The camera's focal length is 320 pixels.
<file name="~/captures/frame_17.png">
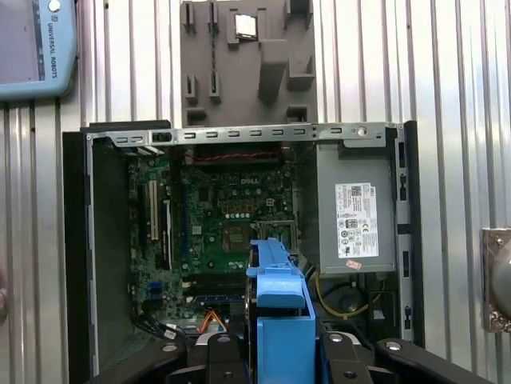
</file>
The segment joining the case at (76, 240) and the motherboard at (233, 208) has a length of 216 mm.
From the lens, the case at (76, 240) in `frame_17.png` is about 314 mm away.
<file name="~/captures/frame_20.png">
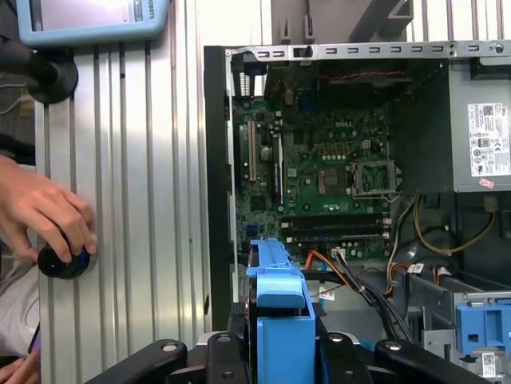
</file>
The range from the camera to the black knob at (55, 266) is 430 mm.
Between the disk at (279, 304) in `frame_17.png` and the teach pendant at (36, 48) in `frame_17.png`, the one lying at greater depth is the teach pendant.
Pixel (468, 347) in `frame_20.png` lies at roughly 317 mm from the camera.
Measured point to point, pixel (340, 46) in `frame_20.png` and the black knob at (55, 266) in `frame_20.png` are 449 mm apart.
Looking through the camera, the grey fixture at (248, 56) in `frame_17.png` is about 487 mm away.
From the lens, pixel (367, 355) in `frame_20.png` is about 115 mm away.
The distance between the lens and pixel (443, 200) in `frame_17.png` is 496 mm.
